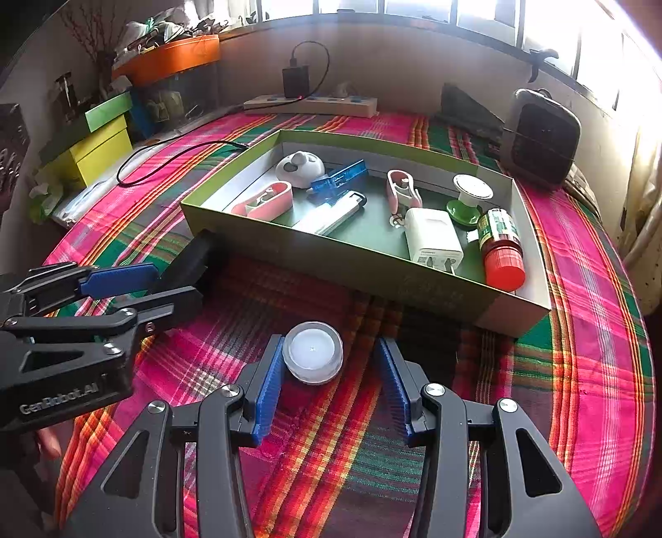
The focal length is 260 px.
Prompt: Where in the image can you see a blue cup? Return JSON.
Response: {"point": null}

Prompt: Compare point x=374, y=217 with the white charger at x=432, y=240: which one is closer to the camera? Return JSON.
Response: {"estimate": "white charger at x=432, y=240"}

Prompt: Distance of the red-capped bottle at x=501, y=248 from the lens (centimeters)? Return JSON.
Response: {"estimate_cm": 13.3}

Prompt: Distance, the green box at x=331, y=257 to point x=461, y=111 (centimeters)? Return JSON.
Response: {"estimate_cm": 45.4}

